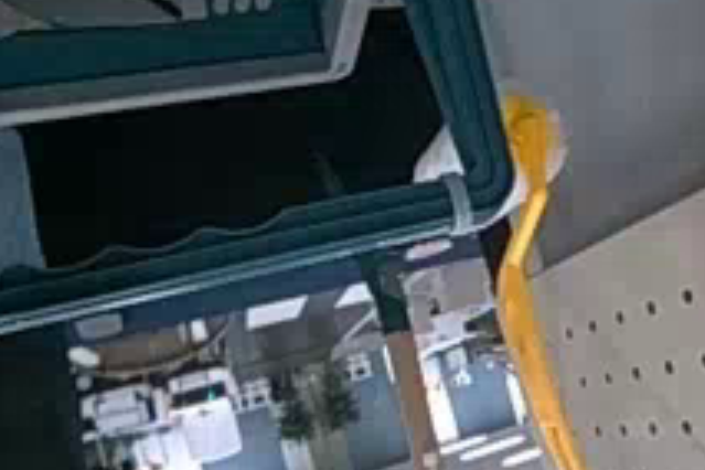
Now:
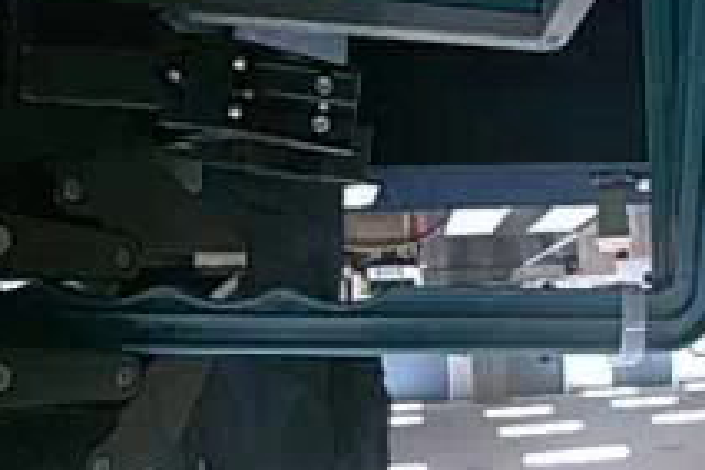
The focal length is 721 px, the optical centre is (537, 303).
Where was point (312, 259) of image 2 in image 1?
[38, 416]
